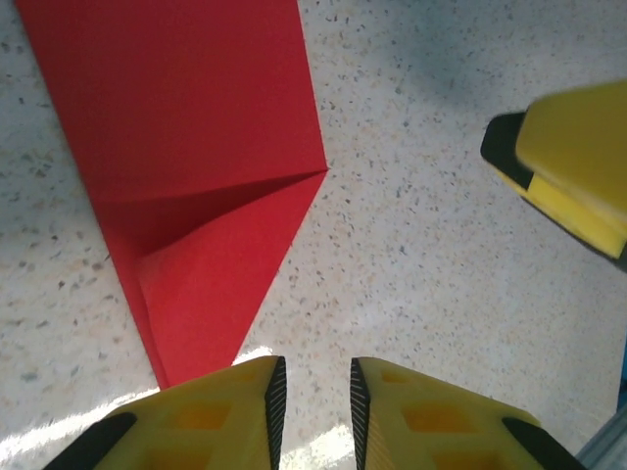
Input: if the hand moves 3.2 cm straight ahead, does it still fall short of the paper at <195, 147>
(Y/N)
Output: Y
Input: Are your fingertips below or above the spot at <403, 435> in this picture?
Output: above
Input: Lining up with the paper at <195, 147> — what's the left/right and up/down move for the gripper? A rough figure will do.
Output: 5 cm to the left / 4 cm up
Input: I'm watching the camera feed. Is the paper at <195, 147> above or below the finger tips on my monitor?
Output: above
